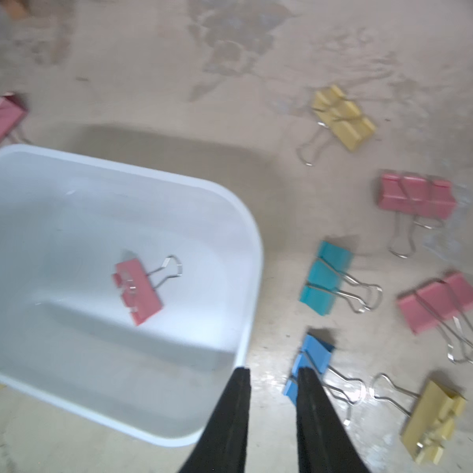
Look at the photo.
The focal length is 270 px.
Query: Would it be wrong to deny that the yellow clip at pixel x=431, y=424 is to the left of the pink binder clip at pixel x=139, y=296, from the camera's perspective?
Result: No
Query: If the pink binder clip at pixel x=139, y=296 started tipping sideways toward the yellow clip at pixel x=431, y=424, which side of the pink binder clip at pixel x=139, y=296, left or right as the camera sees it, would need a brace?
Result: Right
Query: Working up from the photo's lower edge, would the yellow clip at pixel x=431, y=424 be met later than the pink binder clip at pixel x=139, y=296?
Result: No
